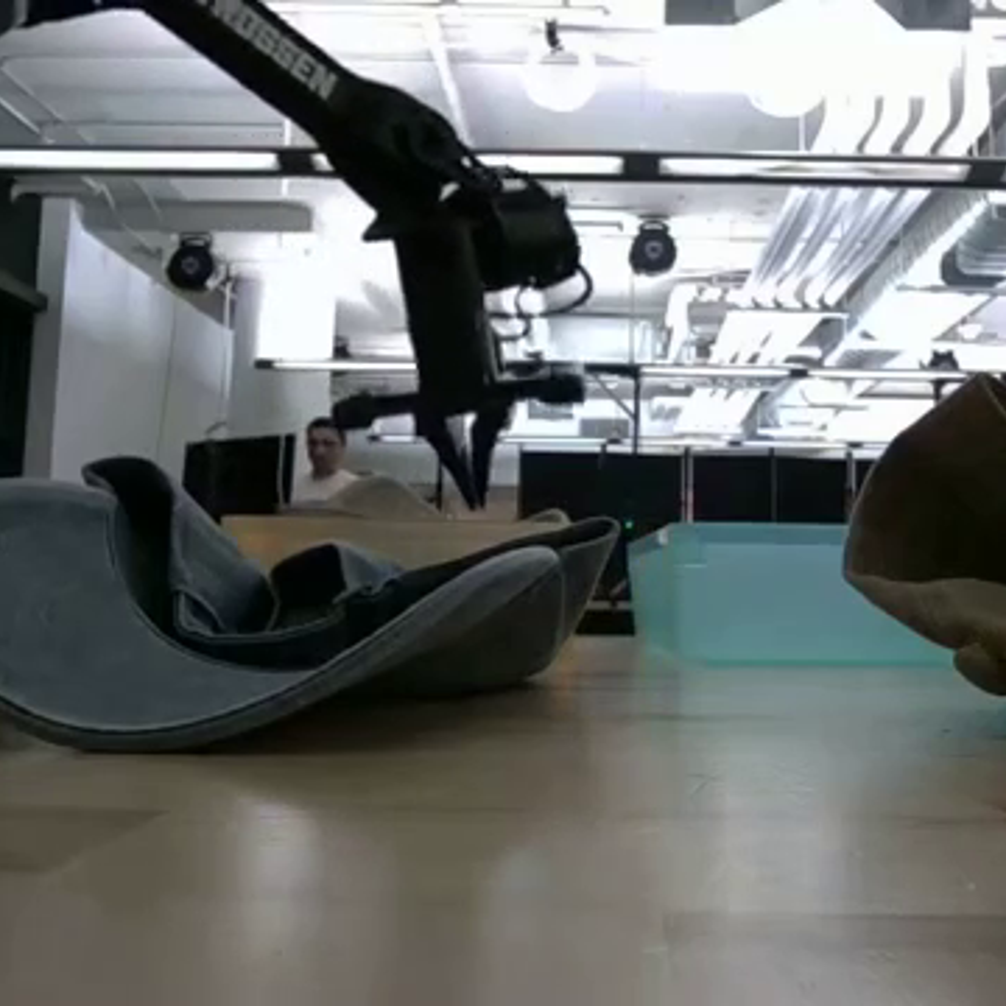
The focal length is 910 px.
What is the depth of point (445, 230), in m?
0.605
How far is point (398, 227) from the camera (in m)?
0.592
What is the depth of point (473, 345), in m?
0.635
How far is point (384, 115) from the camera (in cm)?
58.4
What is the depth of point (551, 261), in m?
0.668
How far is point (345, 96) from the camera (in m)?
0.582
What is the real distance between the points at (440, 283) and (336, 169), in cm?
10.6
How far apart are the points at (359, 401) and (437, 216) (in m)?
0.139
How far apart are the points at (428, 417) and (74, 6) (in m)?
0.319
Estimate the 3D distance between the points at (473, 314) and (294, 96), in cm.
17.2
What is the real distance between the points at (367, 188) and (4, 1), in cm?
21.7
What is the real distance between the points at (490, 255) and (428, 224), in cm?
5.8
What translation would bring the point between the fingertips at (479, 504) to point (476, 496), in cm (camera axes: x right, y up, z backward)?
-0.1, 0.6, 1.2
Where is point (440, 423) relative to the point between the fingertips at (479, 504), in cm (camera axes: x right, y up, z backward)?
-2.2, 5.8, 4.5
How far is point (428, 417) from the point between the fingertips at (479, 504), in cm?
8.3
